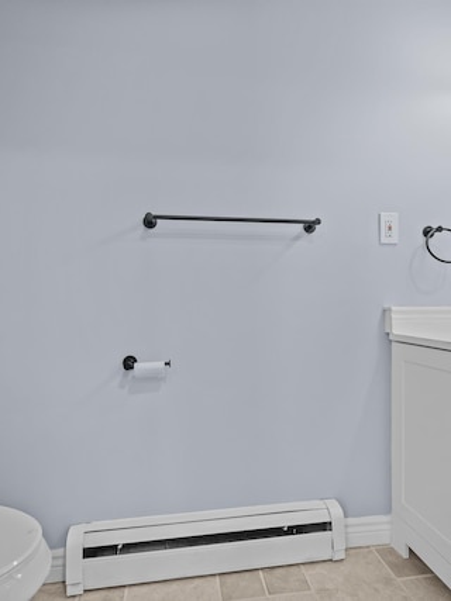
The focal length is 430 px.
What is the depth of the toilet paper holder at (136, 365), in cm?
145.8
